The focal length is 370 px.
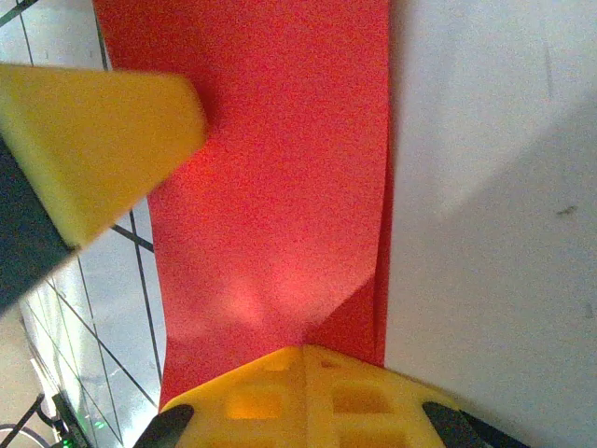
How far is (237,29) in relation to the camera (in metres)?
0.07

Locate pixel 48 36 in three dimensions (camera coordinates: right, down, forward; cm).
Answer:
(-10.2, -7.8, 14.8)

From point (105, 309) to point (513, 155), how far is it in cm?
21.0

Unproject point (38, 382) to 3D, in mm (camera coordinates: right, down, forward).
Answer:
(-443, 263, 622)

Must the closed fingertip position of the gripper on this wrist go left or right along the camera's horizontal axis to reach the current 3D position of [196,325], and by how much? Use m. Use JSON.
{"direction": "left", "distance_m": 0.034}

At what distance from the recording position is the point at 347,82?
0.06 meters

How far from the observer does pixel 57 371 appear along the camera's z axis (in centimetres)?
44.6

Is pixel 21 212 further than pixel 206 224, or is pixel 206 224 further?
pixel 206 224

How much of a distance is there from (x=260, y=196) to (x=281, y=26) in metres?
0.03

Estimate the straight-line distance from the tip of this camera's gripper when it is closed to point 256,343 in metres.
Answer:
0.01

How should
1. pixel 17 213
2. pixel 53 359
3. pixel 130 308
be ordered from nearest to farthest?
1. pixel 17 213
2. pixel 130 308
3. pixel 53 359

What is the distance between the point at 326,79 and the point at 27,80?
50 mm

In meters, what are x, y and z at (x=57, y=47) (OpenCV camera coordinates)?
(-0.095, -0.072, 0.144)

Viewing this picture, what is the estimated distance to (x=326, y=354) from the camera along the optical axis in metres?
0.08

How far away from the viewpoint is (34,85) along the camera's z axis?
62mm

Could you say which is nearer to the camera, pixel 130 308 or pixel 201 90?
pixel 201 90

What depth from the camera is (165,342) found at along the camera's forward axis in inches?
5.77

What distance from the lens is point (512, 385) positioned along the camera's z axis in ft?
0.17

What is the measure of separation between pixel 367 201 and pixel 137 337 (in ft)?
0.50

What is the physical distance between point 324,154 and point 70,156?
1.78 inches

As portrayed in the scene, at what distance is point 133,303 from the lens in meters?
0.16

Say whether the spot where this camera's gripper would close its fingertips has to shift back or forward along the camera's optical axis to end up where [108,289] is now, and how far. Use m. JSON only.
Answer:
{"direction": "forward", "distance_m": 0.092}

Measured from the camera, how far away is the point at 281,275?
8.3 centimetres

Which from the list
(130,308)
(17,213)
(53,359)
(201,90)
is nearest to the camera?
(17,213)

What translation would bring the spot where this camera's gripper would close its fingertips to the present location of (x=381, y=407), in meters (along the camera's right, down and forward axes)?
(0.013, -0.002, -0.026)

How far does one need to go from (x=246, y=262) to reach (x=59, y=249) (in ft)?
0.13

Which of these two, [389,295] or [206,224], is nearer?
[389,295]
